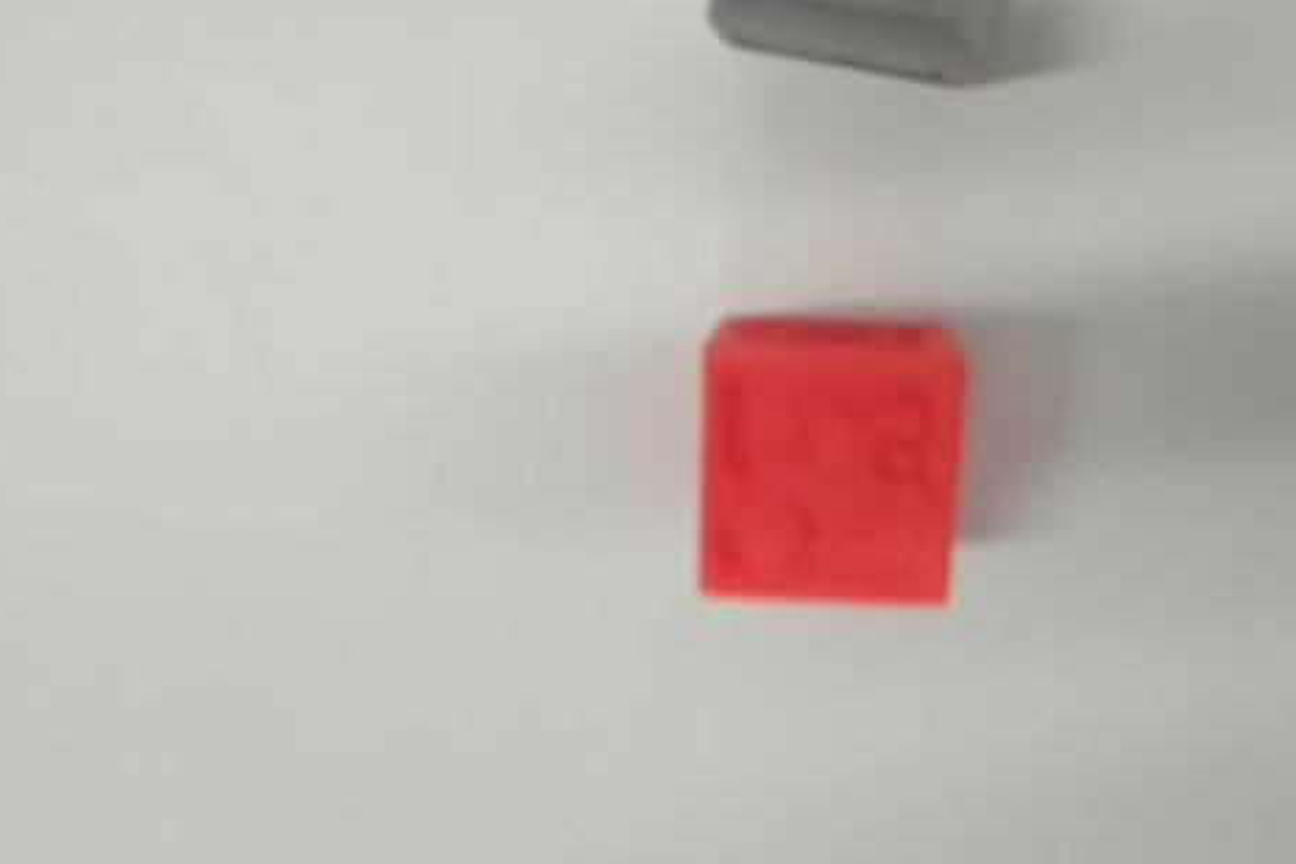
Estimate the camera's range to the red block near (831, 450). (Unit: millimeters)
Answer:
292
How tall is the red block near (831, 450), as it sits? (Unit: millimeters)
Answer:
56
